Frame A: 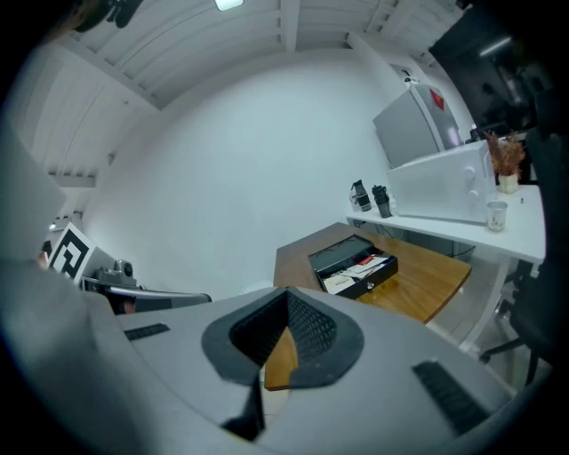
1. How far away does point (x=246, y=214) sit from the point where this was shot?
Maybe 1108 mm.
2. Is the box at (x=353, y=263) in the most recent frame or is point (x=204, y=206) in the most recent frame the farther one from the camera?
My answer is point (x=204, y=206) in the most recent frame.
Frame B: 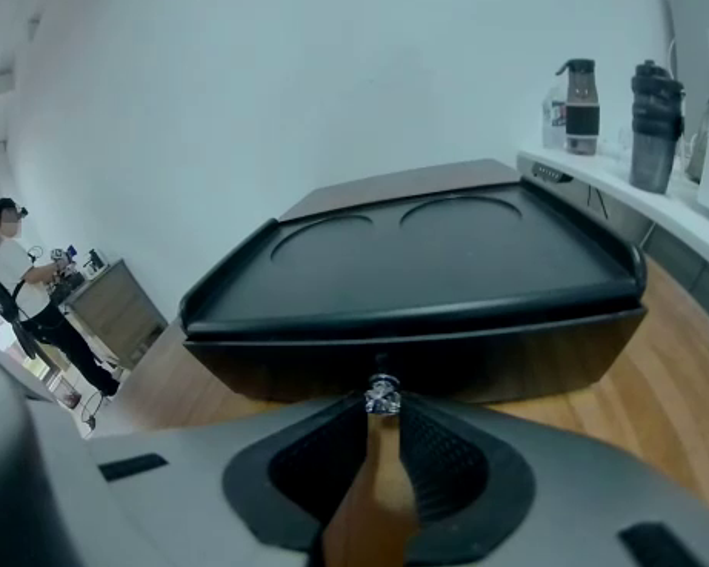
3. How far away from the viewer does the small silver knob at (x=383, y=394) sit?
107 mm, roughly.
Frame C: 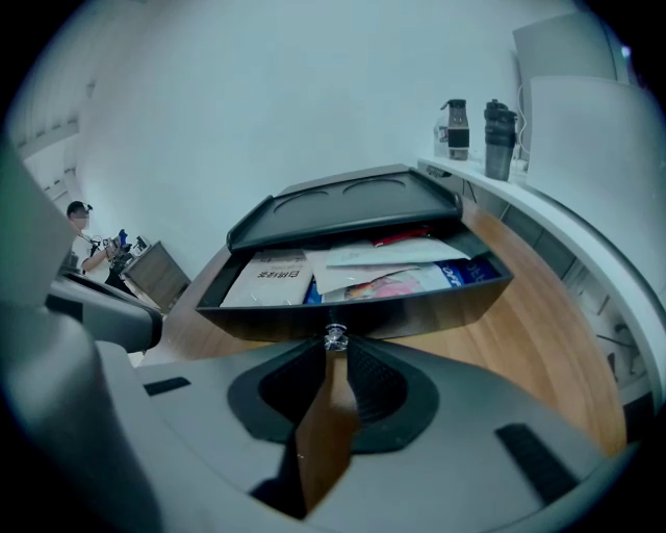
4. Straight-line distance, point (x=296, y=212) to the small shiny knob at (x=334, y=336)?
Straight line: 145 mm.
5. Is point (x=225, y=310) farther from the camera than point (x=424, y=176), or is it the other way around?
Point (x=424, y=176), I'd say.
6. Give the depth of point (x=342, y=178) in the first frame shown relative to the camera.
I'd estimate 1094 mm.
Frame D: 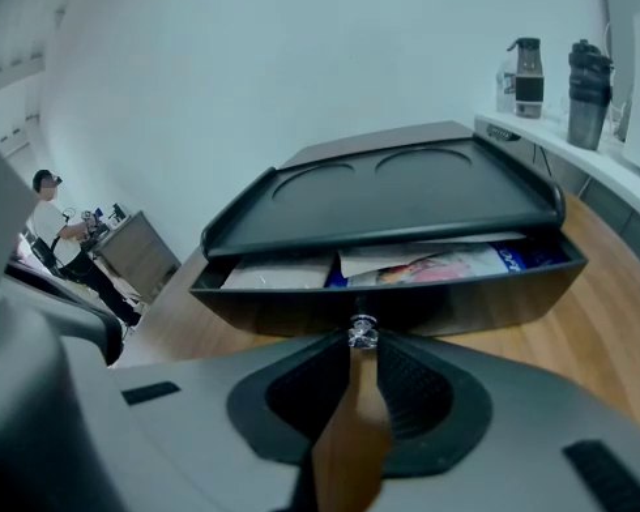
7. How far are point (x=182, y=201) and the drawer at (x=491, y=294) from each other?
About 1525 mm apart.
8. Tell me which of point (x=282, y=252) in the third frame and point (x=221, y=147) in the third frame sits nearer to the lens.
Point (x=282, y=252) in the third frame is nearer.
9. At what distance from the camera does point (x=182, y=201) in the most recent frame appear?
Looks like 1178 mm.
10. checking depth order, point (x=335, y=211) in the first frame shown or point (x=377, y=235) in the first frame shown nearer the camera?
The nearer one is point (x=377, y=235) in the first frame shown.
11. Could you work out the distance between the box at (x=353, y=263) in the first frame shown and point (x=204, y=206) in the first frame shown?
My estimate is 1206 mm.
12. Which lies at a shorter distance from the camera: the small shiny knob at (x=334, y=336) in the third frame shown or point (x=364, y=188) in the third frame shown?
The closer one is the small shiny knob at (x=334, y=336) in the third frame shown.
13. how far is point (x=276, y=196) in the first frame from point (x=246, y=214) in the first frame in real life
I get 296 mm.
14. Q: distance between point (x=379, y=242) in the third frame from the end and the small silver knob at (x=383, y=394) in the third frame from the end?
approx 88 mm
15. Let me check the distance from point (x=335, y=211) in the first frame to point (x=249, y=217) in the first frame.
~746 mm
